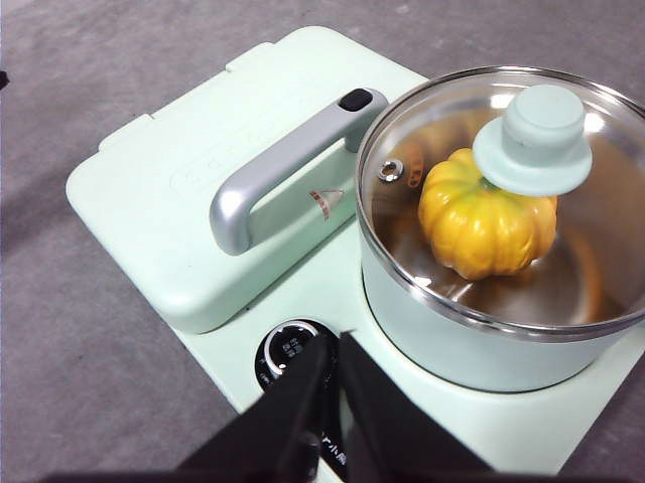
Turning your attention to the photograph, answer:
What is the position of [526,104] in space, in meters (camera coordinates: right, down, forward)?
(0.079, -0.055, 0.183)

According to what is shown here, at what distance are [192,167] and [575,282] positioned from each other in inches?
9.93

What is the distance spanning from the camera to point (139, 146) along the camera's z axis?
0.332 m

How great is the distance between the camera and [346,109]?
0.915 ft

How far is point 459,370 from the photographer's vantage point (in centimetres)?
23.5

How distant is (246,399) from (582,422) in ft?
0.588

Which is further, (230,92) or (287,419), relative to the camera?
(230,92)

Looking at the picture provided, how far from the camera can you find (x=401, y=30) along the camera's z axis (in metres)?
0.535

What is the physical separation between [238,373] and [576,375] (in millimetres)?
189

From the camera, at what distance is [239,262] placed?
27.1 centimetres

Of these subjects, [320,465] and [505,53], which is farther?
[505,53]

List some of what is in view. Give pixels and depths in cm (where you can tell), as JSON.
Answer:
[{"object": "flat mint-green griddle cover", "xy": [203, 162], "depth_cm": 31.7}, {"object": "small steamer", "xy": [474, 347], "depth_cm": 20.3}, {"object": "yellow-orange pumpkin", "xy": [479, 226], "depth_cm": 25.2}, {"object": "chrome handle", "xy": [283, 166], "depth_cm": 26.1}, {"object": "glass lid", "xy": [595, 231]}]

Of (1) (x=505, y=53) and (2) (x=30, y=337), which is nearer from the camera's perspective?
(2) (x=30, y=337)

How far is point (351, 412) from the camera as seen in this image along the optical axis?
0.096 m

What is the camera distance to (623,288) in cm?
22.0

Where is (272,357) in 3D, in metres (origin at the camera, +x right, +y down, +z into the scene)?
(-0.032, 0.065, 0.250)

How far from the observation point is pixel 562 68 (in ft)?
1.552

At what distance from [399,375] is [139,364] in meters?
0.194
